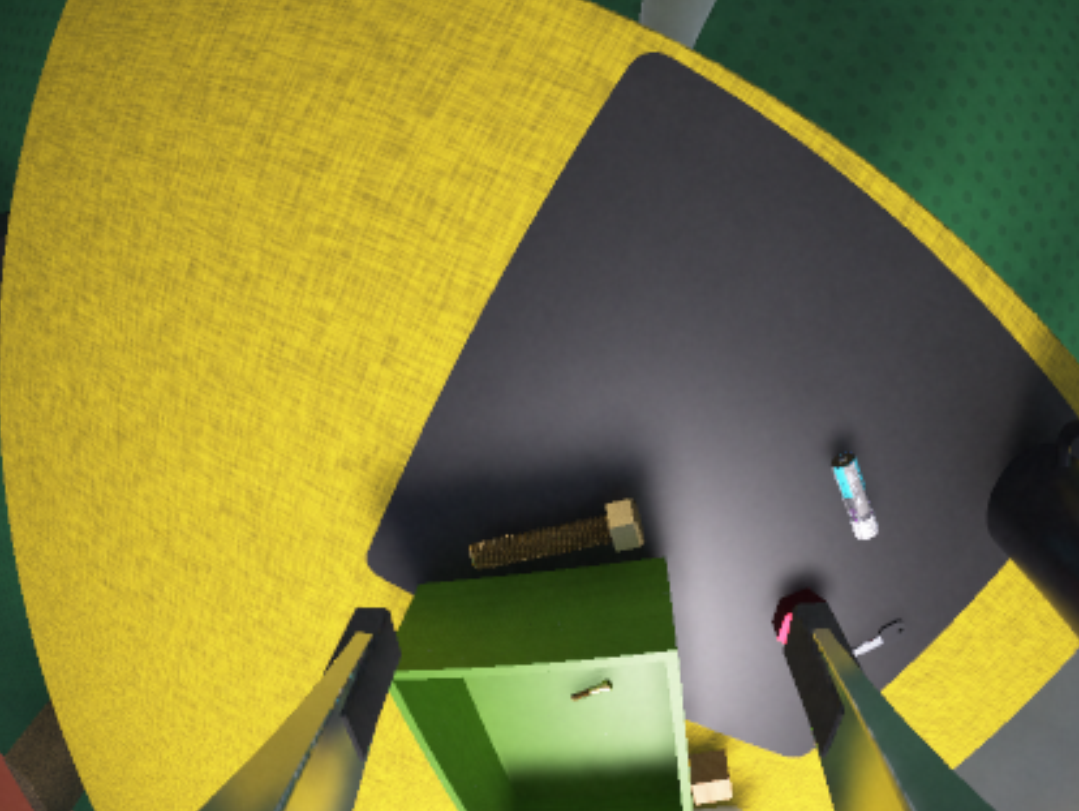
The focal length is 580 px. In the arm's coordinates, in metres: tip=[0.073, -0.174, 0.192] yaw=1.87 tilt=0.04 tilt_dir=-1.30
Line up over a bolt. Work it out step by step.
Bolt: pixel (564, 538)
Where the gripper would land: (604, 398)
Offset right in the image ≈ -0.021 m
Offset up in the image ≈ -0.070 m
Image right, in the arm's axes = (cos(yaw), sin(yaw)) = (cos(1.87), sin(1.87)) = (-0.295, 0.956)
Image up, in the arm's axes = (-sin(yaw), cos(yaw)) = (-0.956, -0.295)
Move = offset right × image right + offset up × image up = -0.021 × (-0.295, 0.956) + (-0.070) × (-0.956, -0.295) = (0.073, 0.001) m
Target = tip + move = (0.073, -0.174) + (0.073, 0.001) = (0.146, -0.173) m
Length of the move = √(0.073² + 0.001²) = 0.073 m
Lined up before moving (within 0.02 m)? 0.073 ≥ 0.02, so no
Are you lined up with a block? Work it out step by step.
Block: pixel (710, 775)
Where the gripper would land: (604, 398)
Offset right in the image ≈ 0.081 m
Offset up in the image ≈ -0.275 m
Image right, in the arm's axes = (cos(yaw), sin(yaw)) = (cos(1.87), sin(1.87)) = (-0.295, 0.956)
Image up, in the arm's axes = (-sin(yaw), cos(yaw)) = (-0.956, -0.295)
Move = offset right × image right + offset up × image up = 0.081 × (-0.295, 0.956) + (-0.275) × (-0.956, -0.295) = (0.239, 0.159) m
Target = tip + move = (0.073, -0.174) + (0.239, 0.159) = (0.312, -0.015) m
Length of the move = √(0.239² + 0.159²) = 0.287 m
Lined up (within 0.02 m)? 0.287 ≥ 0.02, so no
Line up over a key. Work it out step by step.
Key: pixel (884, 637)
Where the gripper would land: (604, 398)
Offset right in the image ≈ 0.190 m
Offset up in the image ≈ -0.158 m
Image right, in the arm's axes = (cos(yaw), sin(yaw)) = (cos(1.87), sin(1.87)) = (-0.295, 0.956)
Image up, in the arm's axes = (-sin(yaw), cos(yaw)) = (-0.956, -0.295)
Move = offset right × image right + offset up × image up = 0.190 × (-0.295, 0.956) + (-0.158) × (-0.956, -0.295) = (0.095, 0.228) m
Target = tip + move = (0.073, -0.174) + (0.095, 0.228) = (0.168, 0.054) m
Length of the move = √(0.095² + 0.228²) = 0.247 m
Lined up before moving (within 0.02 m)? 0.247 ≥ 0.02, so no
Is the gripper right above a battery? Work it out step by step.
Battery: pixel (856, 496)
Where the gripper would land: (604, 398)
Offset right in the image ≈ 0.135 m
Offset up in the image ≈ -0.046 m
Image right, in the arm's axes = (cos(yaw), sin(yaw)) = (cos(1.87), sin(1.87)) = (-0.295, 0.956)
Image up, in the arm's axes = (-sin(yaw), cos(yaw)) = (-0.956, -0.295)
Move = offset right × image right + offset up × image up = 0.135 × (-0.295, 0.956) + (-0.046) × (-0.956, -0.295) = (0.004, 0.143) m
Target = tip + move = (0.073, -0.174) + (0.004, 0.143) = (0.077, -0.031) m
Length of the move = √(0.004² + 0.143²) = 0.143 m
Lined up (within 0.02 m)? 0.143 ≥ 0.02, so no
